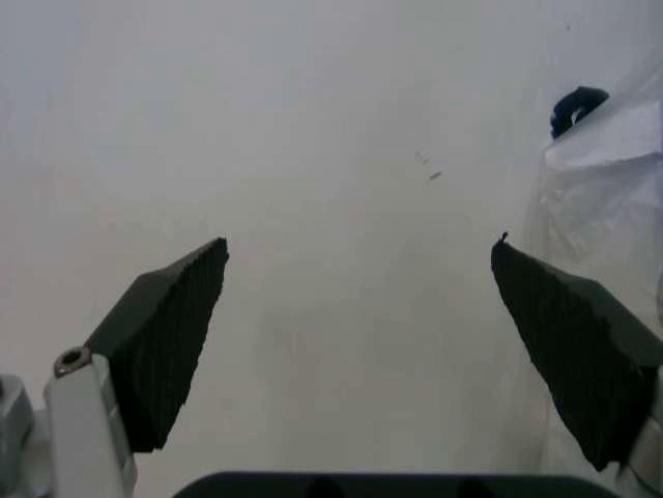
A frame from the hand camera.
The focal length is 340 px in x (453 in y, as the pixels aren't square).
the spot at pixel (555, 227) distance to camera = 13.7 inches
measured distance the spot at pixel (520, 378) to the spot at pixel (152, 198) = 16.6 inches
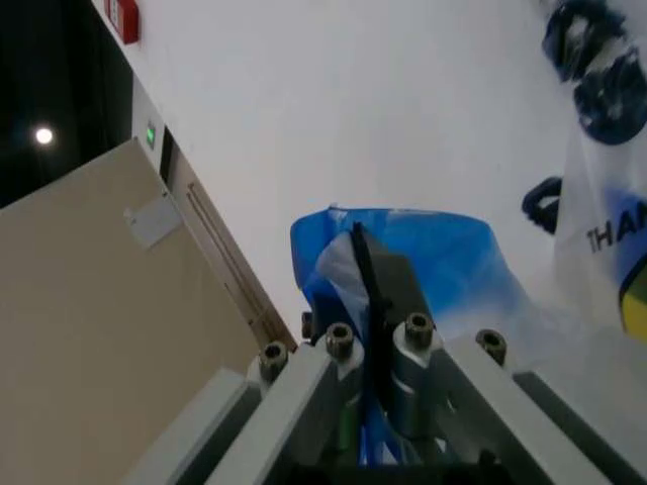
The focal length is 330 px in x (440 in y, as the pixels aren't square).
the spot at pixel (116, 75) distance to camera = 128.7 inches
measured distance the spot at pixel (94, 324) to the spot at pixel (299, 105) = 67.9 inches
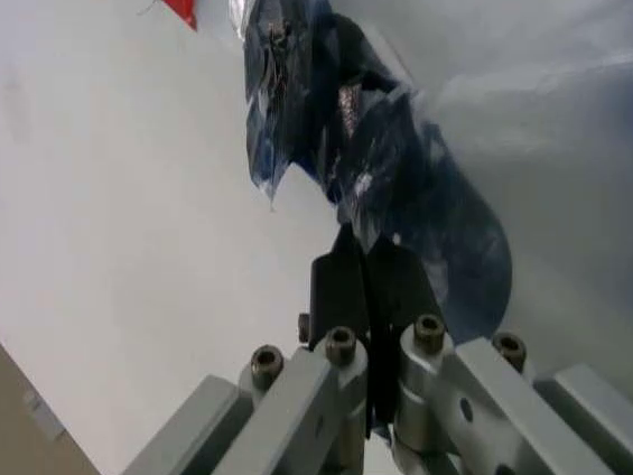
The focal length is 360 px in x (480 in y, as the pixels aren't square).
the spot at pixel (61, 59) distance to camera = 10.3 inches
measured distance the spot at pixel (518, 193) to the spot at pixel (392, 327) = 2.2 inches
